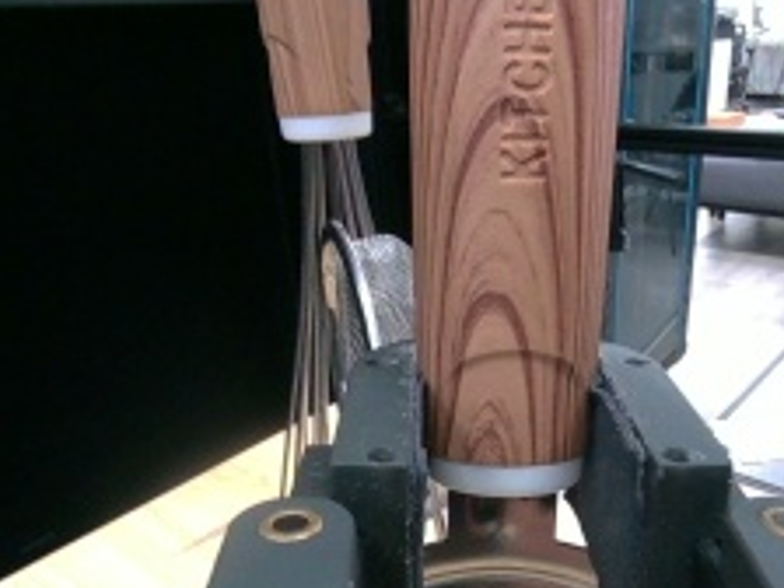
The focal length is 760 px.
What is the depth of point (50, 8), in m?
1.00
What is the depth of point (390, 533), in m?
0.07
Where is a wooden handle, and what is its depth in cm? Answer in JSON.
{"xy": [519, 190], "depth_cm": 8.5}
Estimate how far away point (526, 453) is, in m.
0.09
